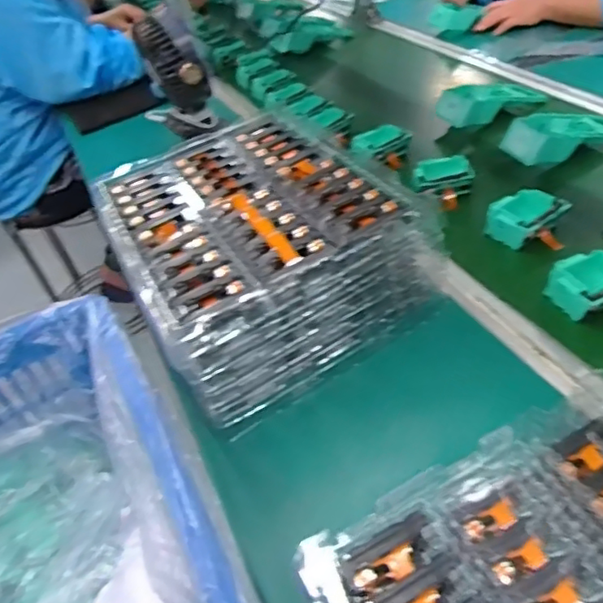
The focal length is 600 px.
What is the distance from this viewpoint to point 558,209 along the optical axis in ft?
2.235

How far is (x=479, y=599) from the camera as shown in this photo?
35.8 centimetres

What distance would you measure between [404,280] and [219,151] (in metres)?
0.332

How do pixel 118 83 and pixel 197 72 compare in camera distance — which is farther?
pixel 118 83

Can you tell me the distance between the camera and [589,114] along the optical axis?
879 mm

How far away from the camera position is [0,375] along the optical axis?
2.283 feet

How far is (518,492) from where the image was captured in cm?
42.5

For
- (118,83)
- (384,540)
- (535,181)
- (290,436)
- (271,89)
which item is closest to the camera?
(384,540)

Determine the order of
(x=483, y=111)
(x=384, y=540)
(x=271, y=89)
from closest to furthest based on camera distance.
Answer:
(x=384, y=540), (x=483, y=111), (x=271, y=89)

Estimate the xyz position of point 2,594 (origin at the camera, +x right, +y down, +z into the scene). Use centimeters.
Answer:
(-25.9, 25.8, 58.3)

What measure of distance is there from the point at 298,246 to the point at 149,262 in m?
0.154

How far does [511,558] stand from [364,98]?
3.917 ft

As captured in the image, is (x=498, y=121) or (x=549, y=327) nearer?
(x=549, y=327)

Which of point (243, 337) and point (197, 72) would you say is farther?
point (197, 72)

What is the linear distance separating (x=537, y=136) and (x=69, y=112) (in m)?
1.085

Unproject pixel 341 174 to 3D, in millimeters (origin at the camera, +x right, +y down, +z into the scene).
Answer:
(47, -141, 651)

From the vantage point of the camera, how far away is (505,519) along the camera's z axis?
0.425 meters

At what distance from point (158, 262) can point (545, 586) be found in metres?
0.444

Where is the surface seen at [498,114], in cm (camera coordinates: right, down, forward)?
(33.2, -31.5, 95.1)

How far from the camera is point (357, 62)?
1.406 metres

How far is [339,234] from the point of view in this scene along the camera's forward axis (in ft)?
1.857

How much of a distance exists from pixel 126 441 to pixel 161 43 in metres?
0.636

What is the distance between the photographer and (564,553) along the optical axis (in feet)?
1.251
